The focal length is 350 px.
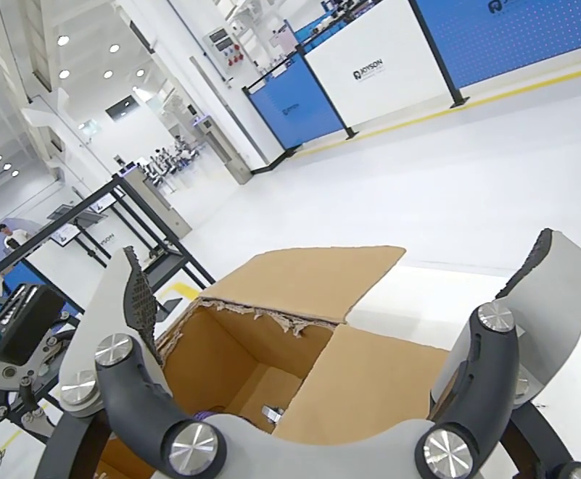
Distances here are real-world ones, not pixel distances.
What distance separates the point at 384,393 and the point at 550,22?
8.972ft

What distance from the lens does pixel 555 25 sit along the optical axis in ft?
6.139

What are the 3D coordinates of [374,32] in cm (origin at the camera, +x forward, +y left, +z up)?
(285.6, -69.8, 180.7)

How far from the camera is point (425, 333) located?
43.1 centimetres

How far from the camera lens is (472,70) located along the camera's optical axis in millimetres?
2466

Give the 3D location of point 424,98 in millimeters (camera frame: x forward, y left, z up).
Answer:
(2955, -1178, 1263)

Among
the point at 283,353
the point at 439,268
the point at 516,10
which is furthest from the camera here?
the point at 516,10

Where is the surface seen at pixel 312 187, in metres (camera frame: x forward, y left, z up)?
(3.290, -0.179, 0.479)

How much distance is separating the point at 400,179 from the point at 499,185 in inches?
31.01

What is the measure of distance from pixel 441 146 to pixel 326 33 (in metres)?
1.823

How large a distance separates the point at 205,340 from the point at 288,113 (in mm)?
4191

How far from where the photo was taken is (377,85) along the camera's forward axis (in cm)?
322.2

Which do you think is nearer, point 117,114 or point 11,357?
point 11,357

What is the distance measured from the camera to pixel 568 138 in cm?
151.9

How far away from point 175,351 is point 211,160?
499.1 cm

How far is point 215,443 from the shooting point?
2.46 inches

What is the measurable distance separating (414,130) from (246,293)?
9.200ft

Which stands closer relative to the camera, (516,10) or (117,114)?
(516,10)

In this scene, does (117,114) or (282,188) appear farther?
(117,114)

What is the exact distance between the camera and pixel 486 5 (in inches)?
82.24

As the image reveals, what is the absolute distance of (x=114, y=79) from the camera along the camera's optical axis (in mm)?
5383

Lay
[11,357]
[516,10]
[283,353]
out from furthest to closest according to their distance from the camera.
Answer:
[516,10], [283,353], [11,357]

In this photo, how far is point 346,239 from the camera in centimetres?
216.6
